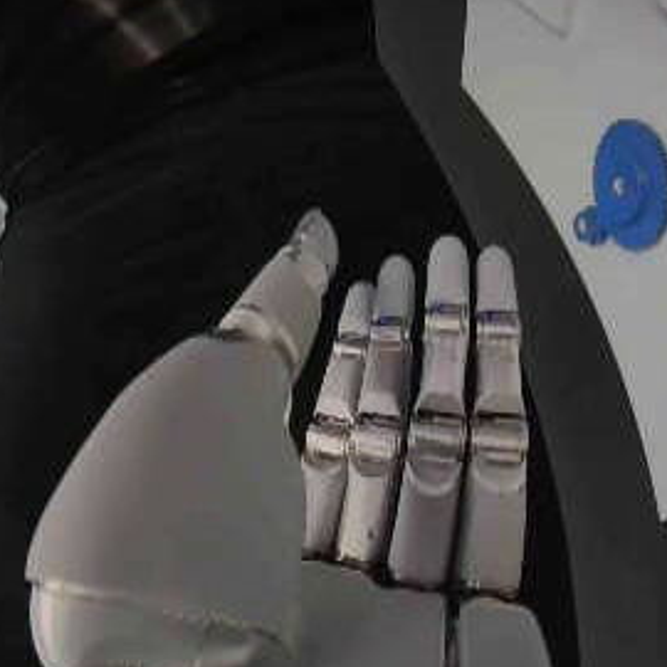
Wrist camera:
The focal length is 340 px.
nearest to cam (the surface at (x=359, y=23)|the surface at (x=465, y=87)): The surface at (x=465, y=87)
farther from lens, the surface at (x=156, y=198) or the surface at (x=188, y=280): The surface at (x=156, y=198)
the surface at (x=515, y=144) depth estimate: 11.0 in
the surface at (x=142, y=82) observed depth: 38.0 in
